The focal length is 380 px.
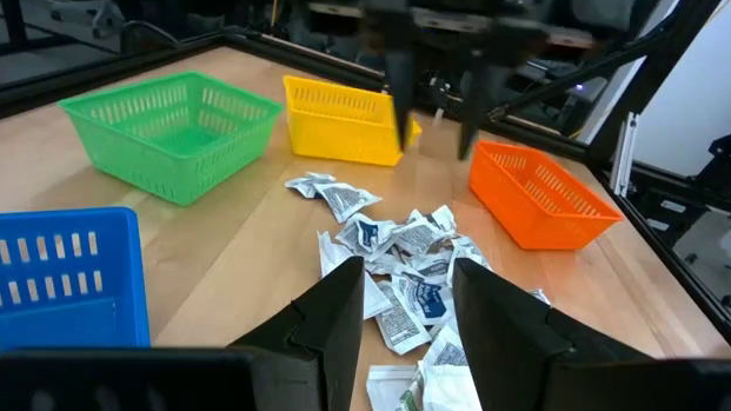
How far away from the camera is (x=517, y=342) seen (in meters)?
0.07

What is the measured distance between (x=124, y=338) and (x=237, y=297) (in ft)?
0.21

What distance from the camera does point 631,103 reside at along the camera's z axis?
64.5 centimetres

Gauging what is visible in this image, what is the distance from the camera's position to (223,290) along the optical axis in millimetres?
248

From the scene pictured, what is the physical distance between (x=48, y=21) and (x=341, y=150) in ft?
11.82

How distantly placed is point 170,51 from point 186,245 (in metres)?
0.41

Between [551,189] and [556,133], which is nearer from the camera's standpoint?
[551,189]

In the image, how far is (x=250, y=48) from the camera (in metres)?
0.70

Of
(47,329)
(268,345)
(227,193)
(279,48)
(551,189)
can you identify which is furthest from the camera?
(279,48)

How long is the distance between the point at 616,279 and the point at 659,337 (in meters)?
0.08

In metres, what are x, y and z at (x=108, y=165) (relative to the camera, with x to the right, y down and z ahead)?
(-0.203, -0.031, 0.300)

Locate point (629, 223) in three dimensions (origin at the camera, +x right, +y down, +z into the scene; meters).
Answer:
(0.378, 0.025, 0.538)

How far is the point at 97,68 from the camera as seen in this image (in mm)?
437

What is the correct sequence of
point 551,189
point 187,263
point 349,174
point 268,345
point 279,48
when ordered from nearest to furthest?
1. point 268,345
2. point 187,263
3. point 349,174
4. point 551,189
5. point 279,48

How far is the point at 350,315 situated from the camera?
8.1 cm

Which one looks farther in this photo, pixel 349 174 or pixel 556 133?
pixel 556 133

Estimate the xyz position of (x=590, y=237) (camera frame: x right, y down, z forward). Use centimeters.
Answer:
(24.1, 3.4, 40.3)

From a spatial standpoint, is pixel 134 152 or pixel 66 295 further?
pixel 134 152

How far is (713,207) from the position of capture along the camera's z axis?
0.69 metres

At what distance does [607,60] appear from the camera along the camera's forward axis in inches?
25.34

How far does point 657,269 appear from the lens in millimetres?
447

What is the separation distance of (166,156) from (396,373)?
22.1 centimetres

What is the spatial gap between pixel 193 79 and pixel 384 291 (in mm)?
298
